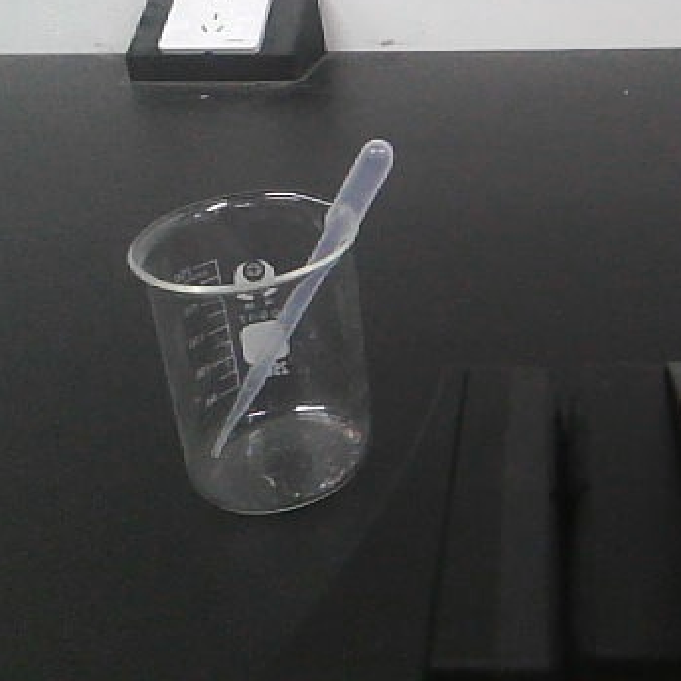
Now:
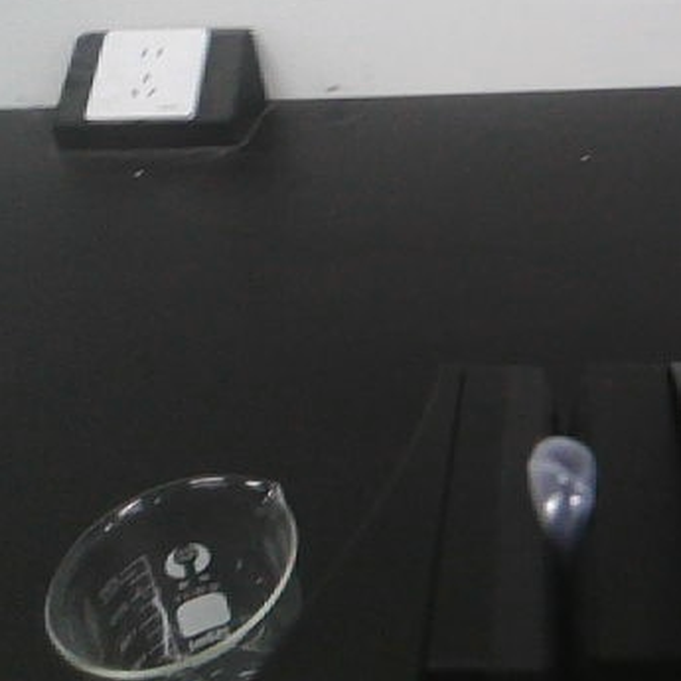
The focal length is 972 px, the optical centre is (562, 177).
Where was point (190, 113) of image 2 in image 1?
[255, 46]
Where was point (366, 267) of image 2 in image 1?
[416, 160]
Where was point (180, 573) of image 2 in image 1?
[247, 293]
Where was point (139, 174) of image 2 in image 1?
[204, 97]
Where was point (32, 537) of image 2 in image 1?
[99, 326]
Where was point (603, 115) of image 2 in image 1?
[643, 65]
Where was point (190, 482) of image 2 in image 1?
[263, 199]
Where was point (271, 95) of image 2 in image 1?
[330, 47]
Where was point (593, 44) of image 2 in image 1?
[635, 3]
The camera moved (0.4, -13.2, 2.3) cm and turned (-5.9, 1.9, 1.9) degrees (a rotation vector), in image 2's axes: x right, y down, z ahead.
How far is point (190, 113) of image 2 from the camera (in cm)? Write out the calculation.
Same point in image 1: (255, 46)
Lens distortion: small
Corrected for the turn = (255, 46) rotated by (5.9, -1.9, -1.9) degrees = (207, -49)
Disparity in y = -49 - 113 = -162 px
Pixels from centre = -49 - 177 = -226 px
Depth = (focal length * move down - pixels from centre * move ahead) / disparity = (972 * (-13.2) - (-226) * 2.3) / (-162) = (-12830.4 - (-519.8)) / (-162) = -12310.6 / (-162) = 76.0 cm
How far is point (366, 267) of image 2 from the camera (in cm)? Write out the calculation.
Same point in image 1: (416, 160)
Lens distortion: small
Corrected for the turn = (416, 160) rotated by (5.9, -1.9, -1.9) degrees = (380, 64)
Disparity in y = 64 - 267 = -203 px
Pixels from centre = 64 - 177 = -113 px
Depth = (focal length * move down - pixels from centre * move ahead) / disparity = (972 * (-13.2) - (-113) * 2.3) / (-203) = (-12830.4 - (-259.9)) / (-203) = -12570.5 / (-203) = 61.9 cm
